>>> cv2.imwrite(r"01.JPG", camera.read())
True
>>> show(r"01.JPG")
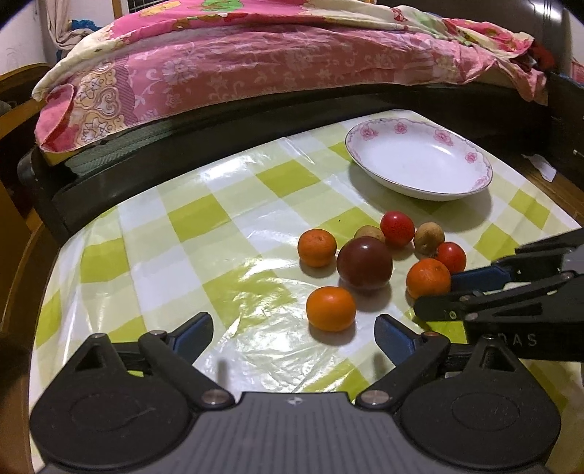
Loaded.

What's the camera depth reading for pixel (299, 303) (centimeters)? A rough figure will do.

20 cm

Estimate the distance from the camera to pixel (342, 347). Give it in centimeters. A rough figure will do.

17 cm

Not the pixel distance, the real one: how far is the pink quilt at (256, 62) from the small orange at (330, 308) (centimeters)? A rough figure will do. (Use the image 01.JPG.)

32 cm

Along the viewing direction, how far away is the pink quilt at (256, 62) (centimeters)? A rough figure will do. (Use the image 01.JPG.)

29 cm

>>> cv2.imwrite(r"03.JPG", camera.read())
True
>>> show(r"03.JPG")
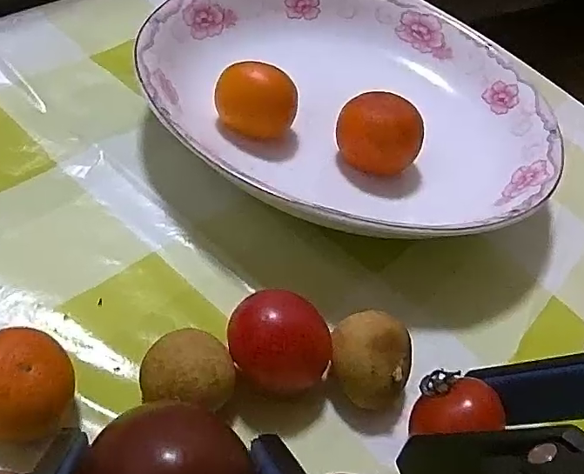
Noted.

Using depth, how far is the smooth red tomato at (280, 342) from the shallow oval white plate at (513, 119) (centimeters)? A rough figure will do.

18 cm

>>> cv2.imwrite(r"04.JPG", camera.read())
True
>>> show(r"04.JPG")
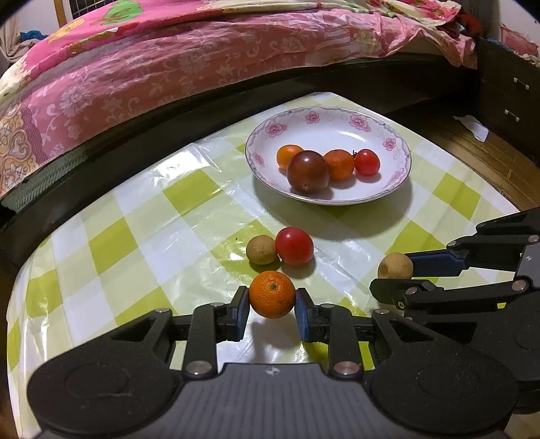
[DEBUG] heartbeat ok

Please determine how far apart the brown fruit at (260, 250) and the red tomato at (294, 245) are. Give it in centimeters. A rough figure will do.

3 cm

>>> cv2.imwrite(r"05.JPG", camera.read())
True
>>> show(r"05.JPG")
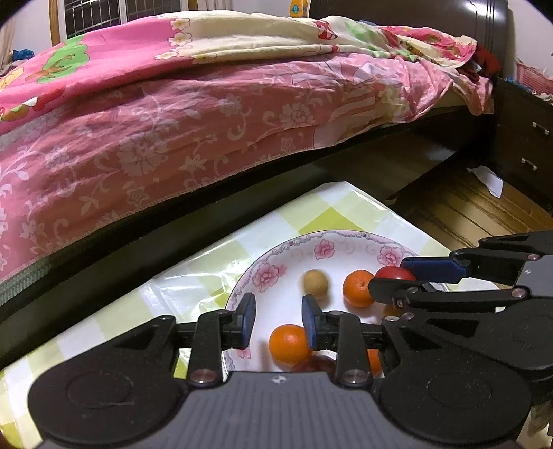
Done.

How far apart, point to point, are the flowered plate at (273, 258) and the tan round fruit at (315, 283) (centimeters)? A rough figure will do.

4 cm

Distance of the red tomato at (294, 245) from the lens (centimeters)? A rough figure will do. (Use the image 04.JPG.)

19 cm

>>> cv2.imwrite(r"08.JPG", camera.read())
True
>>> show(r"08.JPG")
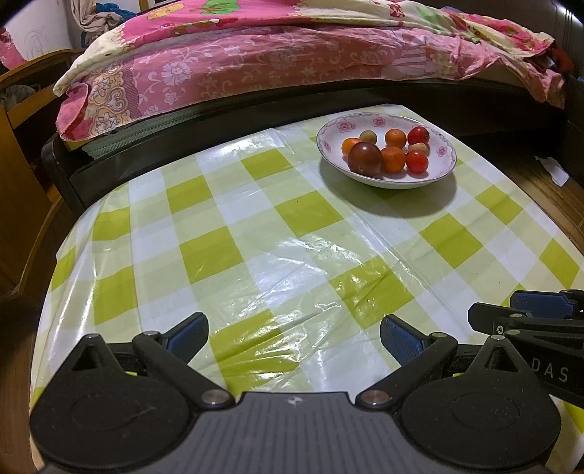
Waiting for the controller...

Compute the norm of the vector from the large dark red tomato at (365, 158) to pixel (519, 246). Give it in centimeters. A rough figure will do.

21 cm

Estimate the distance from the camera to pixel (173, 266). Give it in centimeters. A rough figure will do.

25 cm

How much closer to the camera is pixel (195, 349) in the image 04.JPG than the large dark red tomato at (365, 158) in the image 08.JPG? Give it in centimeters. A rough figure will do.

21 cm

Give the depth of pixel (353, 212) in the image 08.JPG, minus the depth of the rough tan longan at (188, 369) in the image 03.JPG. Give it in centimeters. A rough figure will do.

12 cm

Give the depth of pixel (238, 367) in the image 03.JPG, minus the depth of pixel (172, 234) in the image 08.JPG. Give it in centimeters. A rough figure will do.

-10 cm

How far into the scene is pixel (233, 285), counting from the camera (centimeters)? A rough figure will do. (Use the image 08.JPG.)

24 cm

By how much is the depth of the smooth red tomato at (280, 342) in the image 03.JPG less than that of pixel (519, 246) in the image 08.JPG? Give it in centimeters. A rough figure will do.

5 cm

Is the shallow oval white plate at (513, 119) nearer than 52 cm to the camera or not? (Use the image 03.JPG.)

yes

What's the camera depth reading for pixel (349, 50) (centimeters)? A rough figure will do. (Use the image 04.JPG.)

37 cm

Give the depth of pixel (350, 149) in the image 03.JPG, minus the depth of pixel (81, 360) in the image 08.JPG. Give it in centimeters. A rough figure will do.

19 cm

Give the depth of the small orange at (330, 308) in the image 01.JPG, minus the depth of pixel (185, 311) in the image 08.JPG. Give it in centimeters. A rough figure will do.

-5 cm

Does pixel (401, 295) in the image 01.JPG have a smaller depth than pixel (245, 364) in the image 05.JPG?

no

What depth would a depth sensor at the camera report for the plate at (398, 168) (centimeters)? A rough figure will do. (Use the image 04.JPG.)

24 cm

